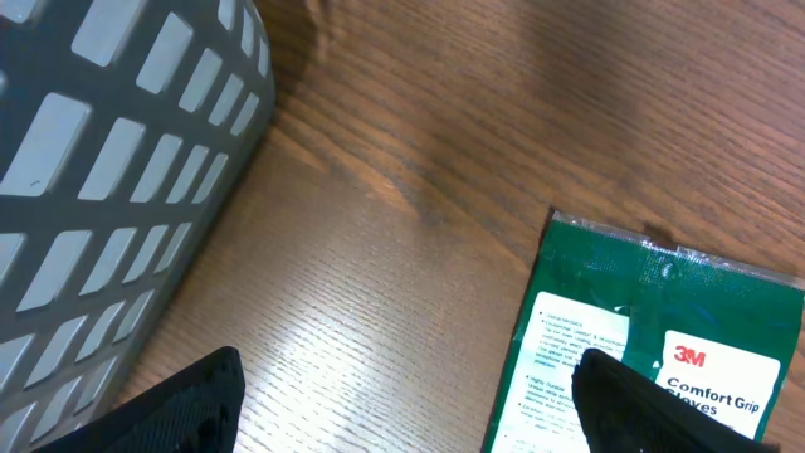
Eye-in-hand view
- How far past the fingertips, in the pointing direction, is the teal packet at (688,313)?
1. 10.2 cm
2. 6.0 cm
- 1
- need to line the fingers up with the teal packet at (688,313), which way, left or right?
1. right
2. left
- 1
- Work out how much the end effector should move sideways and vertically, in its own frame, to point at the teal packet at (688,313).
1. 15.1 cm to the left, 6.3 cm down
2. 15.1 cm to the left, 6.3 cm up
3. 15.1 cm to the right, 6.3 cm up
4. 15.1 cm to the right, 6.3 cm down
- 4
